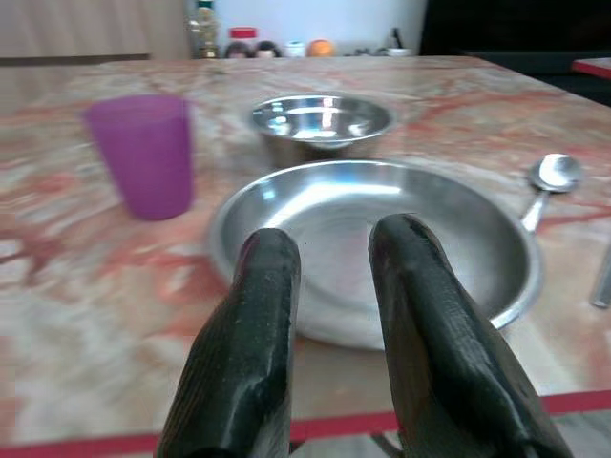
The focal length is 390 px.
> If I'm looking through this camera, how far away is the point at <334, 222>?
around 29.5 cm
> How far away from the viewer does the point at <323, 255> sit?
around 26.5 cm
> Identify whichever of the point at <416, 291> and the point at <152, 232> lies farther from the camera.
the point at <152, 232>
> Is the point at <377, 173> in front of the point at <329, 293>, as seen from the camera? Return a boolean.
false
> Find the distance between the point at <362, 88> and the camera.
around 66.6 cm
> Straight-line distance, the point at <362, 88> to the point at <329, 293>?
around 52.1 cm
